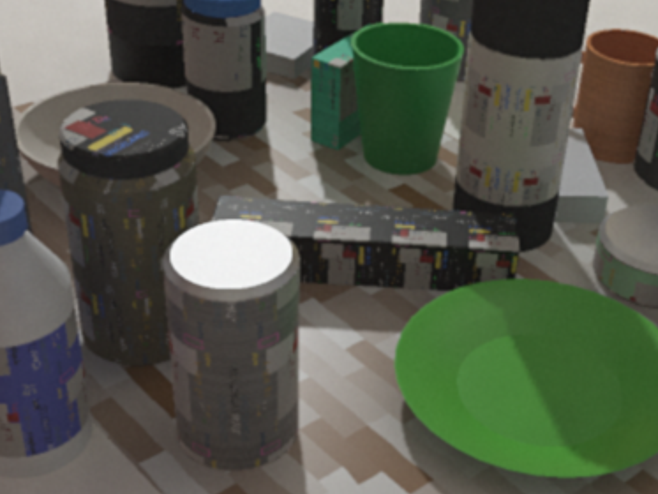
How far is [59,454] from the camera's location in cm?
58.8

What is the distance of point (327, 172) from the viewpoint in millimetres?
852

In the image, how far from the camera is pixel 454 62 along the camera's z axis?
799 mm

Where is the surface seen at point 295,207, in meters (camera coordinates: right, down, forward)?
(-0.022, -0.027, 0.739)

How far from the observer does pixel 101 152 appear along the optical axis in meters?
0.580

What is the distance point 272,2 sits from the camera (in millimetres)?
1127

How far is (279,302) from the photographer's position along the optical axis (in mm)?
535

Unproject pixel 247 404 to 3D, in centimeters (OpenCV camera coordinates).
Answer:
(-4.1, 8.0, 56.0)

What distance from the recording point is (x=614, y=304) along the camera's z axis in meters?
0.685

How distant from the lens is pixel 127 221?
59.6 centimetres

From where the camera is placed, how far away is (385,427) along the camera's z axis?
61.9 cm
